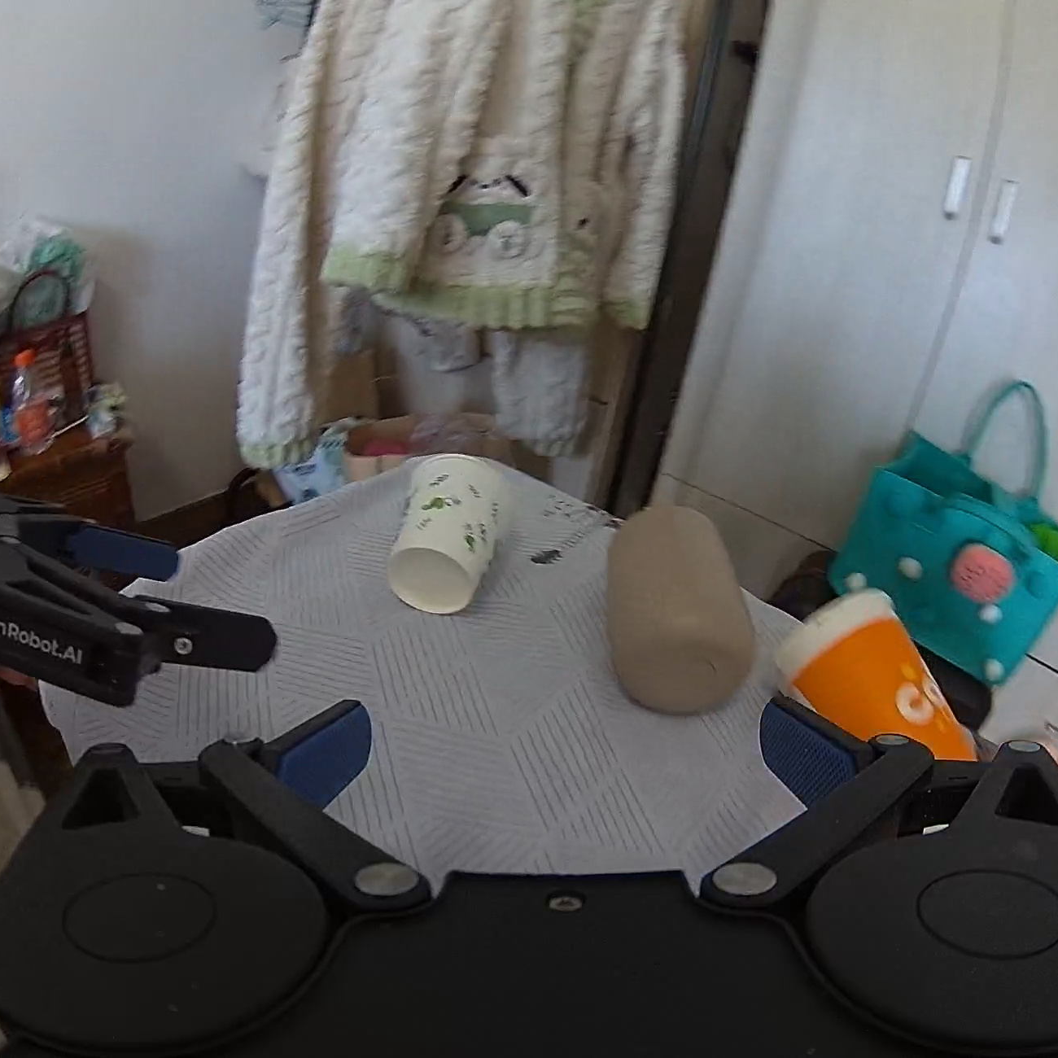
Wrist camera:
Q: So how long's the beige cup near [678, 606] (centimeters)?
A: approx. 12.6 cm
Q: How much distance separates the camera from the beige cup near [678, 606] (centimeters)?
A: approx. 29.8 cm
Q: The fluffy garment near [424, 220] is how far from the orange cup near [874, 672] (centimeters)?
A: approx. 61.4 cm
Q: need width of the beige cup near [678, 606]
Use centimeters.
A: approx. 7.8 cm
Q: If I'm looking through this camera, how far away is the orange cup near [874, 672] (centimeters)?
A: approx. 28.1 cm
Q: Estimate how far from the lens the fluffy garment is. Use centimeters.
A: approx. 57.7 cm
